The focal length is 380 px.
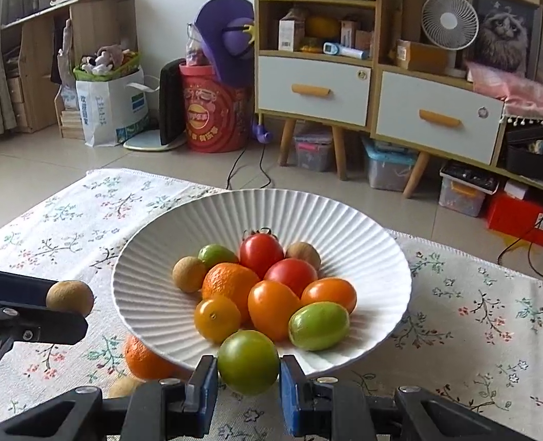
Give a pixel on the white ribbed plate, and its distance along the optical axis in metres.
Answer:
(159,256), 0.288 metres

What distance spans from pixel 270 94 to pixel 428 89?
49.1 centimetres

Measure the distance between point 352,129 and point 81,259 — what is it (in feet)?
3.18

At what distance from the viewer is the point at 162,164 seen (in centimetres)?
135.6

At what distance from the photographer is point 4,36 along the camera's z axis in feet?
5.27

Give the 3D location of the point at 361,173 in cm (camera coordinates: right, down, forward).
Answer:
(30.6, -16.3, 127.5)

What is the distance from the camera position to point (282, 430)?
19.4cm

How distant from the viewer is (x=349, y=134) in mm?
1211

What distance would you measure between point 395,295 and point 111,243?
0.859 feet

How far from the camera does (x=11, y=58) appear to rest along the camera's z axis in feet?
5.54

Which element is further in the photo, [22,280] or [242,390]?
[22,280]

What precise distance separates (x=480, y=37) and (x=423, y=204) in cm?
61.0

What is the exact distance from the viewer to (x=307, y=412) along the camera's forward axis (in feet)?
0.29

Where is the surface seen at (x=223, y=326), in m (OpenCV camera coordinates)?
(-0.027, 0.060, 0.211)

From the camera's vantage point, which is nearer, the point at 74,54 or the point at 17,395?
the point at 17,395

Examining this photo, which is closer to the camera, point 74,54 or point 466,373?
point 466,373

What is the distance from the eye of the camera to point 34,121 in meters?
1.86

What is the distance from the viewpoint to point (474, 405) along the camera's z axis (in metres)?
0.21
